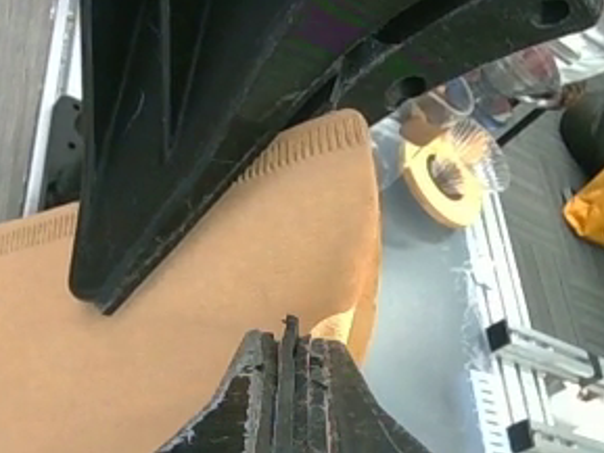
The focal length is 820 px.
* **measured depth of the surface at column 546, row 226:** 298.7 cm
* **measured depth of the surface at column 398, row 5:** 15.2 cm
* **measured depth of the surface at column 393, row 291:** 80.8 cm
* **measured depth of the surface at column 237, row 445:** 8.9 cm
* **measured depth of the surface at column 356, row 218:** 15.0 cm
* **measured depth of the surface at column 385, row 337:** 76.2 cm
